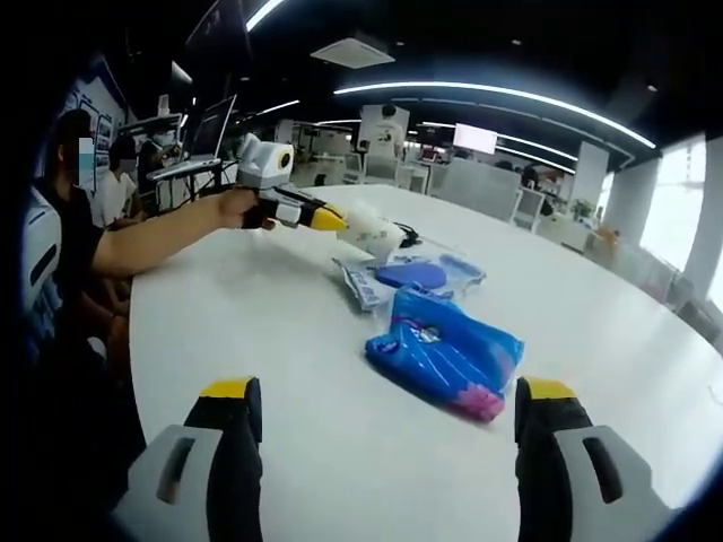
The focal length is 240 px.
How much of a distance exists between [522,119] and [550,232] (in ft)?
11.373

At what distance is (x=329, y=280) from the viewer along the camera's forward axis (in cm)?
32.8

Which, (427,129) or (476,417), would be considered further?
(427,129)

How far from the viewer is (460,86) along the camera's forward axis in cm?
318.6

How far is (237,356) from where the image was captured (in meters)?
0.187

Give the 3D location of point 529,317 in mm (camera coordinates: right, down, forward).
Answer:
(221, 64, 312)

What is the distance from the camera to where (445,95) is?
13.328 ft

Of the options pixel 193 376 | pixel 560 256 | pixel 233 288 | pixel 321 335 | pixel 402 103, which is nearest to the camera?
pixel 193 376

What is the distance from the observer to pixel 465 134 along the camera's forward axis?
301.4 cm

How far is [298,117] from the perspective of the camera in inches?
178.49

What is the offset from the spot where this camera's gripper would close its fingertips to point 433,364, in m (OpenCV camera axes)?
(0.030, 0.019, 0.060)

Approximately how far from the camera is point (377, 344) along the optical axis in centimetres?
21.0

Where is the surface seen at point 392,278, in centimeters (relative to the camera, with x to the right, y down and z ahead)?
(1.3, 0.4, 32.6)

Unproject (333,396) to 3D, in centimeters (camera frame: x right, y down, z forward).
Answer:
(-4.0, 9.9, 17.5)

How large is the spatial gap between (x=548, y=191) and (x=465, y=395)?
6.039 m

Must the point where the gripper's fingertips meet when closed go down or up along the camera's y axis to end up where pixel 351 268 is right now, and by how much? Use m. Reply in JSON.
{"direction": "up", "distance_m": 0.065}

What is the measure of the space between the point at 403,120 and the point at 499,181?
179.65 inches

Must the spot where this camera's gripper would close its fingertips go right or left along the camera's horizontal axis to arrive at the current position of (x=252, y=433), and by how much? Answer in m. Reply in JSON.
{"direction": "left", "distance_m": 0.061}

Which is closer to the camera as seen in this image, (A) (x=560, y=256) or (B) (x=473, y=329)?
(B) (x=473, y=329)

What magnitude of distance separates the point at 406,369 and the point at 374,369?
0.107ft

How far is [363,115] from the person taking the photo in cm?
460.6

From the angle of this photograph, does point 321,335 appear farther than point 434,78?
No

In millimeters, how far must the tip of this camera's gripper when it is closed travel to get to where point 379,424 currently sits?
68

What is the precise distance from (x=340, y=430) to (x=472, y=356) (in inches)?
4.88

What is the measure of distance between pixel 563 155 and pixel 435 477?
6357 millimetres

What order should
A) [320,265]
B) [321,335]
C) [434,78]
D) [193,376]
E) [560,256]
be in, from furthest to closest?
[434,78] > [560,256] > [320,265] > [321,335] > [193,376]

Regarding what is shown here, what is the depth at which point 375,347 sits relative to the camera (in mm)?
209
